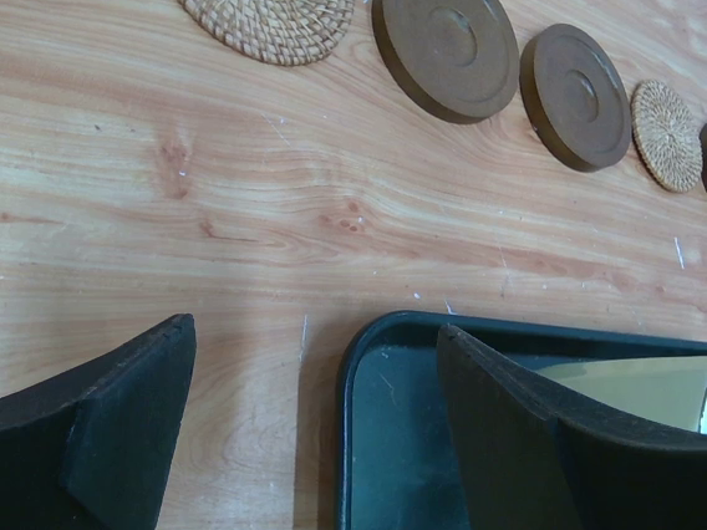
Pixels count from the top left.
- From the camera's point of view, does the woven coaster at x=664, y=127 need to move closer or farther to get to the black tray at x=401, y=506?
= closer
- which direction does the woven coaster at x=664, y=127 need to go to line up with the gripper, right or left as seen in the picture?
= left
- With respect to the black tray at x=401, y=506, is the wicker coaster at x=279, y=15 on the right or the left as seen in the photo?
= left
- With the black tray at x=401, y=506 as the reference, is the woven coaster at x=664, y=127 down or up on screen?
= up
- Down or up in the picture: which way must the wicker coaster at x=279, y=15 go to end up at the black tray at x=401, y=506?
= down
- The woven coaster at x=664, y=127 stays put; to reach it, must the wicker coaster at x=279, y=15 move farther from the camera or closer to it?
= farther
